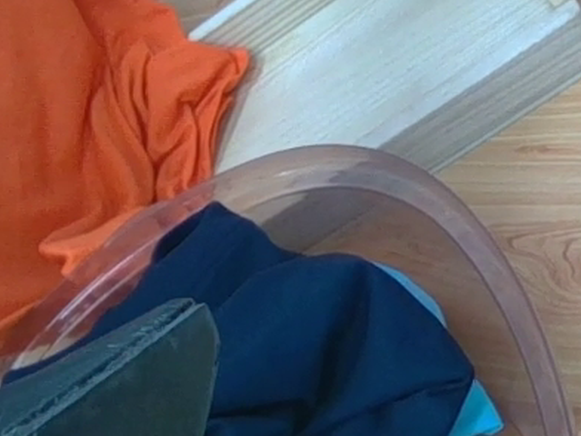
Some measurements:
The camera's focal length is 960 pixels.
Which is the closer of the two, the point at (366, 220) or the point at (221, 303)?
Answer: The point at (221, 303).
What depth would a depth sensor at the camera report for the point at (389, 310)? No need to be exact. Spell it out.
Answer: Four hundred eighty-eight millimetres.
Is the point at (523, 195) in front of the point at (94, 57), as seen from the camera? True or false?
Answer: True.
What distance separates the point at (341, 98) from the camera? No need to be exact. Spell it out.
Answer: Seven hundred fifty-eight millimetres.
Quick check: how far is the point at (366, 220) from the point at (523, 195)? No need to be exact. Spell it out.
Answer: One hundred eight millimetres.
